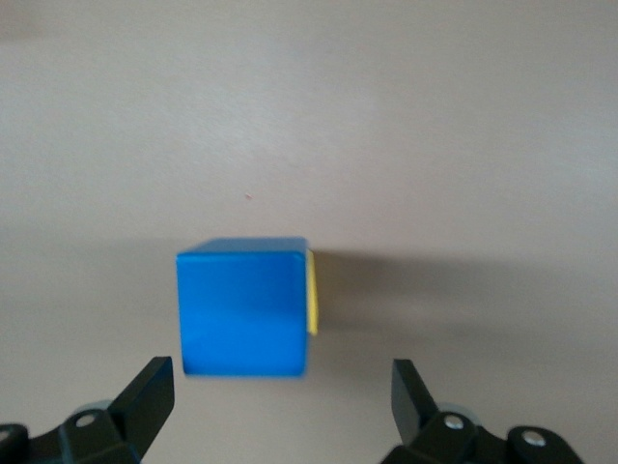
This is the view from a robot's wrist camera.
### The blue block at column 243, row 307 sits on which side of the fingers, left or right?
left

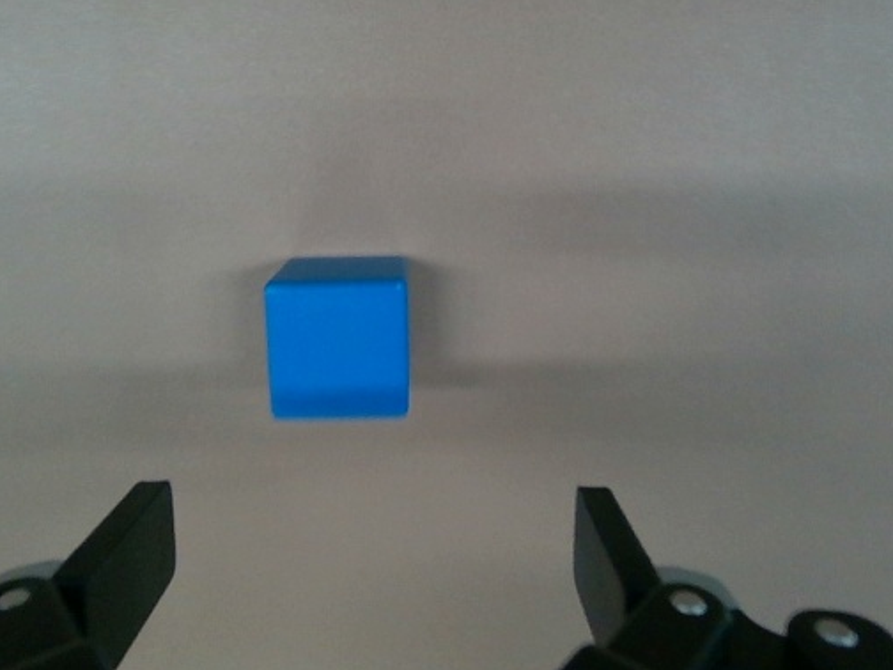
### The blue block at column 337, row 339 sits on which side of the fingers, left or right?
left

